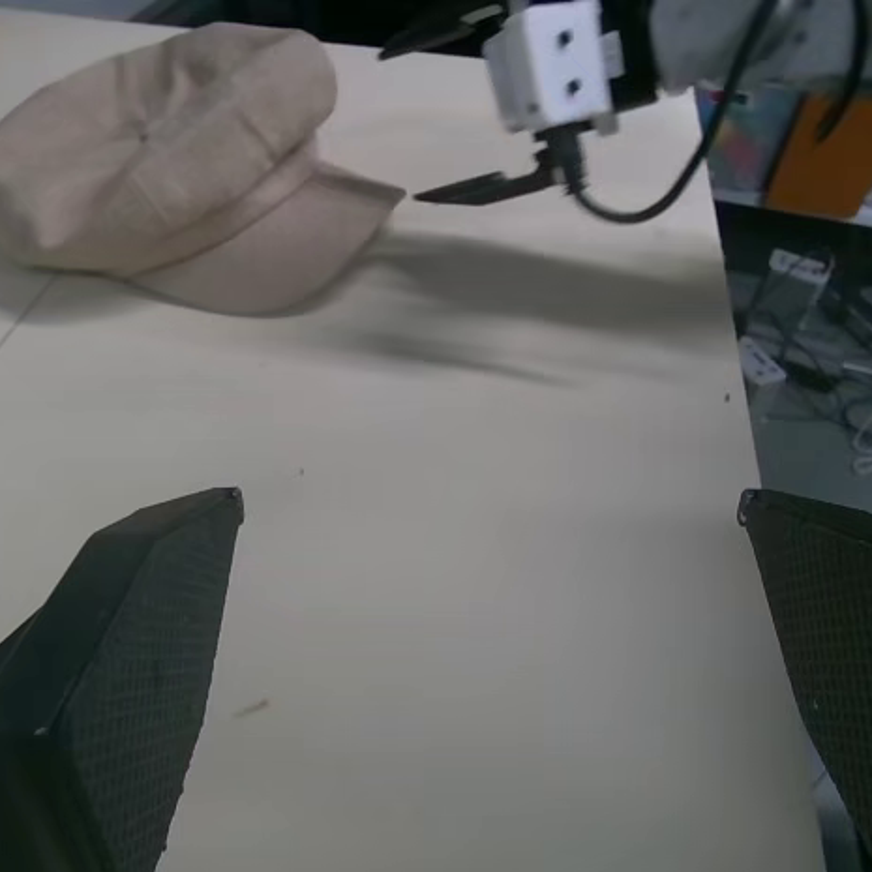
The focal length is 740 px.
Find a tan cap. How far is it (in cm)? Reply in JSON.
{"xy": [164, 169], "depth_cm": 38.3}
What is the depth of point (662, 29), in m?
0.304
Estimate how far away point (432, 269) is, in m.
0.433
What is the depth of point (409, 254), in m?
0.441
